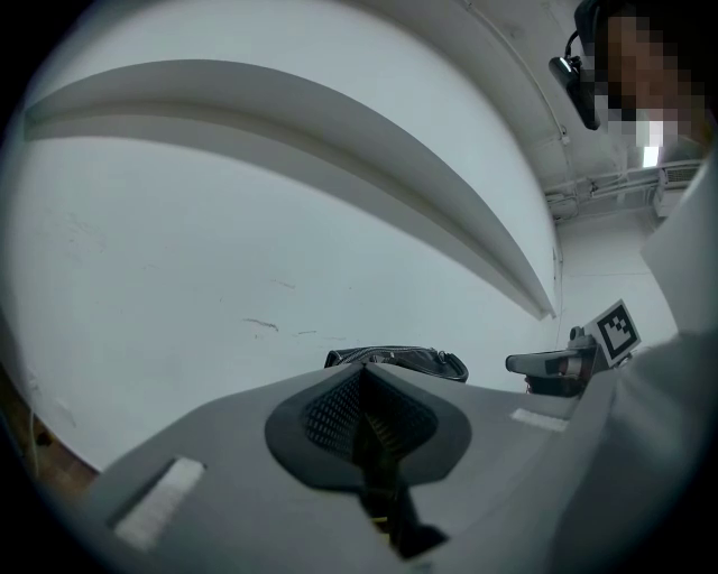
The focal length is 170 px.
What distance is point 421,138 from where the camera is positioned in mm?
306

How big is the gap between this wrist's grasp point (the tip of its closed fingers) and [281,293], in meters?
0.295

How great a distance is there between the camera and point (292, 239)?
349mm

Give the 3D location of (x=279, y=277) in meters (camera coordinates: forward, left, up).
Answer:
(0.341, 0.172, 0.015)

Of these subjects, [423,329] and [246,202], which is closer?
[246,202]

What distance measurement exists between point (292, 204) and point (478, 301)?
78.3cm

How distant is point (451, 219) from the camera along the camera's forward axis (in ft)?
1.833

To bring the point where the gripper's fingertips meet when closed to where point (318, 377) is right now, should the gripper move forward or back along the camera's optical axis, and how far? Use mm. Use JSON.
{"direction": "back", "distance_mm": 23}

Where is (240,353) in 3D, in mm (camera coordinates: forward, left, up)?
(303, 255, -148)

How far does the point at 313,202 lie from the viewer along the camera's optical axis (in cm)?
36.5

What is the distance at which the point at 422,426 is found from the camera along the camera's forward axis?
0.206ft

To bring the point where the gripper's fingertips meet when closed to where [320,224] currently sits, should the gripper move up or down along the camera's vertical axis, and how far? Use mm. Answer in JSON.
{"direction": "up", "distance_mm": 192}

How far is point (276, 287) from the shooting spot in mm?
339

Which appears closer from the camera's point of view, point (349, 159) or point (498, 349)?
point (349, 159)

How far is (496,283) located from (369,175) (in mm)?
804

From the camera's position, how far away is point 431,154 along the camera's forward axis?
0.329 metres

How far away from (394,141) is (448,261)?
1.366 ft

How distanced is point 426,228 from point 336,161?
0.336m

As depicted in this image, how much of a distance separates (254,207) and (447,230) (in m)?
0.593

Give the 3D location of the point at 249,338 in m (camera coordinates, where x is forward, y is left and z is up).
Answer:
(0.313, 0.235, -0.114)

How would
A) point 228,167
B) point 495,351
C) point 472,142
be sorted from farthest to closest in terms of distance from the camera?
1. point 495,351
2. point 472,142
3. point 228,167

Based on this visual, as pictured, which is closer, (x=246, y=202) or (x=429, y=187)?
(x=246, y=202)

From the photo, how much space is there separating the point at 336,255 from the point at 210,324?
0.316 meters

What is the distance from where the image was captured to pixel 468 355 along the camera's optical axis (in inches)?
25.29

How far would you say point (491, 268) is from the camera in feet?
2.331

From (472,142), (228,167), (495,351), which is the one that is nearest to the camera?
(228,167)

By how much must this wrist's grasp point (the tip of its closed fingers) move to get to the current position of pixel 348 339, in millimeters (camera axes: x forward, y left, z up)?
(299, 38, -83)
